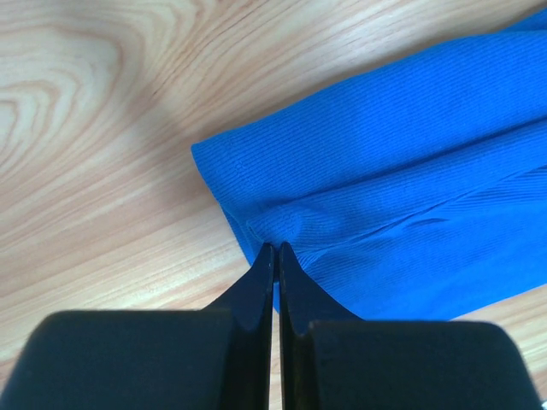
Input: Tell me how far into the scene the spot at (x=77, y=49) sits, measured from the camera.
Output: 12.8 cm
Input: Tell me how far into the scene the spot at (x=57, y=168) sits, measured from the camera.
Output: 14.7 cm
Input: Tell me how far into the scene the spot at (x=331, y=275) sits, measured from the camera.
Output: 17.4 cm
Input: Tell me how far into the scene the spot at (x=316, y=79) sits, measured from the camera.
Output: 14.4 cm
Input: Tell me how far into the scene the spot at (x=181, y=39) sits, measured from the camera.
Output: 13.1 cm
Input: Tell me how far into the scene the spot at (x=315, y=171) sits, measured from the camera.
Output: 14.7 cm
